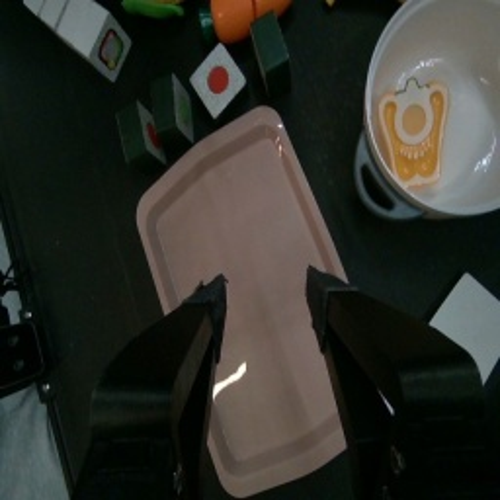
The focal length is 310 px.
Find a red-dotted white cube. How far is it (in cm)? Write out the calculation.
Pixel: (217, 81)
Opposite edges: (197, 94), (237, 67)
Apparent size = √((237 − 197)² + (94 − 67)²) = 48 px
Real size ≈ 3.9 cm
Depth = focal length × real size ÷ apparent size = 310 × 3.9 ÷ 48 = 25.2 cm
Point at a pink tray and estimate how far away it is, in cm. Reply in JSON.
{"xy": [241, 206], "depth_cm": 27.5}
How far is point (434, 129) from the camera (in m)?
0.225
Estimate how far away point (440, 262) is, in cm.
24.0
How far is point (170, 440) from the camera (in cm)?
7.1
